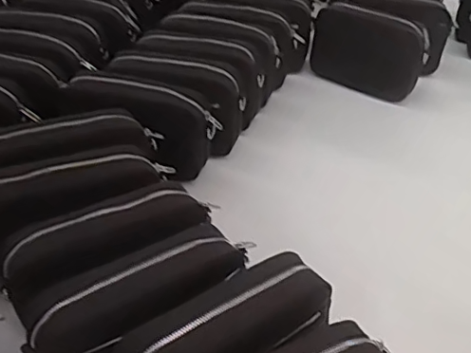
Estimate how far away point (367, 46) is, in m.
0.90
